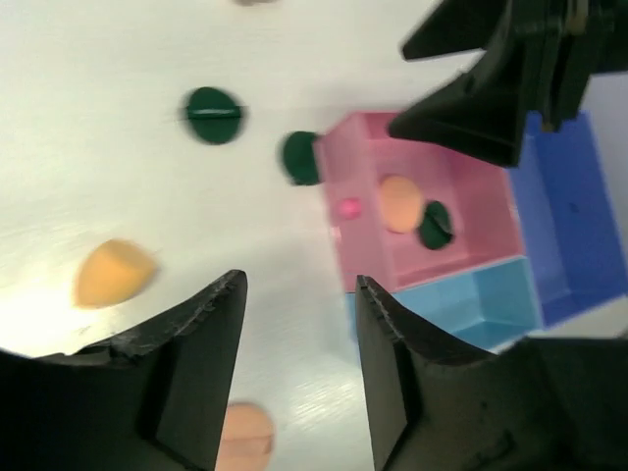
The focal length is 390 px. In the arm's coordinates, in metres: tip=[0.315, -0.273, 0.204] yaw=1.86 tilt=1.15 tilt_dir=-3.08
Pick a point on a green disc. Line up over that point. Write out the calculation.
Green disc: pixel (214, 115)
Going straight down, the gripper lands at: (206, 302)
Offset right in the picture ≈ -0.006 m (measured in the arm's xy plane; from this camera angle, the point appears right of the landing spot)
Offset up in the picture ≈ 0.157 m
Picture right, in the arm's axes = (cos(yaw), sin(yaw)) = (cos(1.86), sin(1.86)) = (-0.285, 0.958)
Picture up, in the arm's axes = (-sin(yaw), cos(yaw)) = (-0.958, -0.285)
Move = offset right × picture right + offset up × picture up = -0.006 × (-0.285, 0.958) + 0.157 × (-0.958, -0.285) = (-0.149, -0.050) m
Target = tip + move = (0.315, -0.273) + (-0.149, -0.050) = (0.166, -0.323) m
Length of the move = √((-0.149)² + (-0.050)²) = 0.157 m
Already lined up (within 0.02 m)? 0.157 ≥ 0.02, so no
